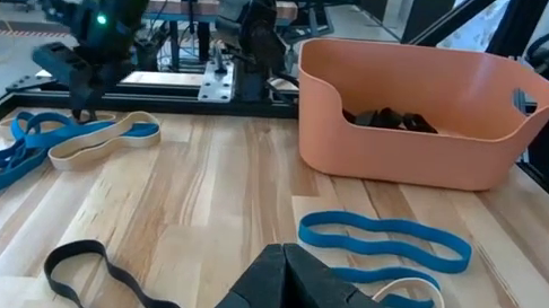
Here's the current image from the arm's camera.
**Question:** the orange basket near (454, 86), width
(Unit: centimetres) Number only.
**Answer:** 25.1

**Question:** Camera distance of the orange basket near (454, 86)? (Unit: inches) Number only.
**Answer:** 20.2

